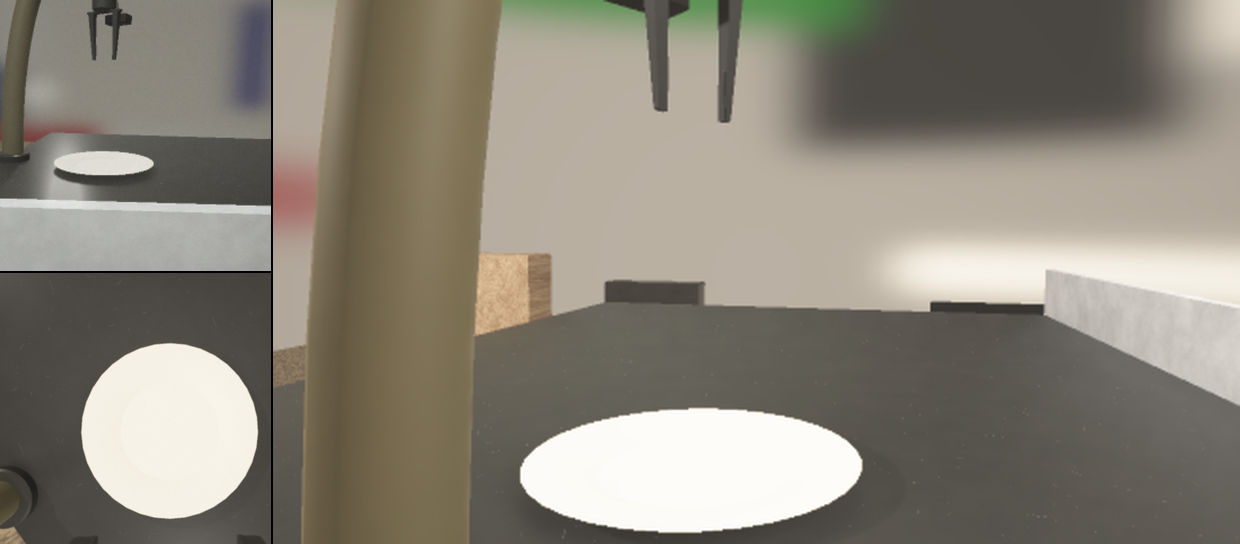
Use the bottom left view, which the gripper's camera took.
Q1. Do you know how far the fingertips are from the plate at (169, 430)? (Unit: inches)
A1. roughly 10.6 in

